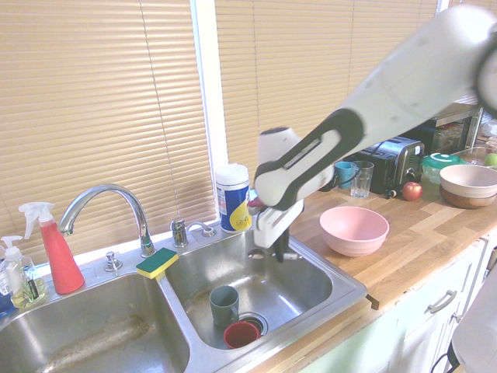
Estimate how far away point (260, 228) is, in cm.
70.8
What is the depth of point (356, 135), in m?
0.467
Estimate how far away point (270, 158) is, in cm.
68.4
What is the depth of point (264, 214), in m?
0.718
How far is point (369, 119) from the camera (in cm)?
46.0
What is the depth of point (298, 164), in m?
0.534
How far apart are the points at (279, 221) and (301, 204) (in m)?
0.116
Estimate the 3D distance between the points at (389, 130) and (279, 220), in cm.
36.6
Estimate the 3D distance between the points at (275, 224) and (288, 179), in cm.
21.5
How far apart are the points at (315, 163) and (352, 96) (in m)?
0.118
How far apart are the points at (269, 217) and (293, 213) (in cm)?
12.4
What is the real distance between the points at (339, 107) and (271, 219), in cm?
32.1
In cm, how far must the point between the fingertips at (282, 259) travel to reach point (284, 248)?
4.2
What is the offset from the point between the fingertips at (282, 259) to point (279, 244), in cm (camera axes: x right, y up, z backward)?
-1.1, 4.9, 4.5
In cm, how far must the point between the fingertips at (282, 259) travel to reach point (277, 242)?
7.0
